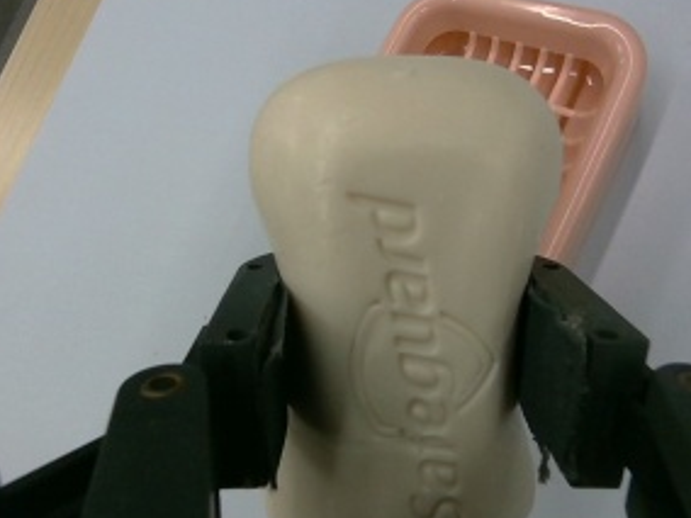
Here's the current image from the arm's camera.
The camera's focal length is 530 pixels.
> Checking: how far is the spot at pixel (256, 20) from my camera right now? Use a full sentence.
From the lens, the spot at pixel (256, 20) is about 26.1 cm away.
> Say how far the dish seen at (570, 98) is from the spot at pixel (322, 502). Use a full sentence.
A string stretched from the dish seen at (570, 98) to the spot at pixel (322, 502) would measure 15.9 cm.
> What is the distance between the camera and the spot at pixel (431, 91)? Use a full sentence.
Seen from the camera, the spot at pixel (431, 91) lies at a depth of 7.7 cm.
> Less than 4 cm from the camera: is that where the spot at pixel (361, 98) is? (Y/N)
N
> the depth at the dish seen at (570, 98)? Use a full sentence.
From where the picture was taken, the dish seen at (570, 98) is about 18.3 cm away.
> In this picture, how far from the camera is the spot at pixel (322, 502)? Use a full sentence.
Seen from the camera, the spot at pixel (322, 502) lies at a depth of 8.9 cm.
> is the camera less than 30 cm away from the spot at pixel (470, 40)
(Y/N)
Y
